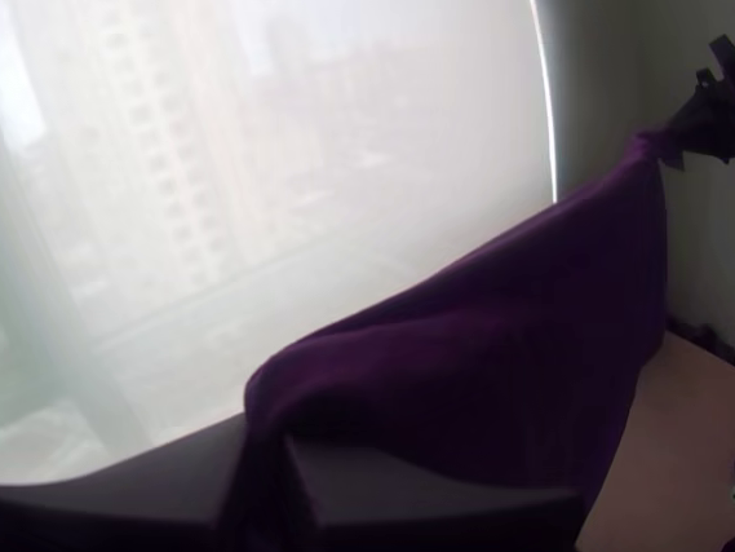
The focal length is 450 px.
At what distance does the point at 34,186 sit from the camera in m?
0.537

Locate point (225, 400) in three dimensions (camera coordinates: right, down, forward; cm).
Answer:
(-29.0, 25.9, 86.7)

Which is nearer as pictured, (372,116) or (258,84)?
(258,84)

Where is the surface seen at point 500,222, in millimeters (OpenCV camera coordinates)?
(384, -152, 1232)

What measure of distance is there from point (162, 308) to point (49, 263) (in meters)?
0.220

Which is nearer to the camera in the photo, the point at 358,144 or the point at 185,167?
the point at 185,167

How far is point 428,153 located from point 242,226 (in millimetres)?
470

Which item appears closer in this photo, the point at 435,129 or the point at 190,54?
the point at 190,54

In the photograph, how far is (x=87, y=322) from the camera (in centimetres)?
64.7

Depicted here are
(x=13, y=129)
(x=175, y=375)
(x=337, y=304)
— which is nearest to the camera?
(x=13, y=129)

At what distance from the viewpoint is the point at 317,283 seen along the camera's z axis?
0.917 meters

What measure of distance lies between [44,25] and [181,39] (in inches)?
9.06

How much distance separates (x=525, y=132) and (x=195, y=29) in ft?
3.073

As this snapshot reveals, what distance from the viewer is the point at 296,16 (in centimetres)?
71.6

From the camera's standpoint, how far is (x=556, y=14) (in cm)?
109.6

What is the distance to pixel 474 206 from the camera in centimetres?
114.9

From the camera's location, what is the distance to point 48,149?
0.537 m

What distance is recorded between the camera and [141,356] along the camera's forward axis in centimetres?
72.7

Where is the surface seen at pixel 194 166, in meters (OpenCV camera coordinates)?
(-0.282, -0.189, 0.692)

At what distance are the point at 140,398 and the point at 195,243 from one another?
324mm

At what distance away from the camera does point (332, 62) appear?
2.590ft

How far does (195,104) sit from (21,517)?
0.746 meters

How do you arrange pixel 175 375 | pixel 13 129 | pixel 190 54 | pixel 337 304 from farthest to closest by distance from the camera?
1. pixel 337 304
2. pixel 175 375
3. pixel 190 54
4. pixel 13 129
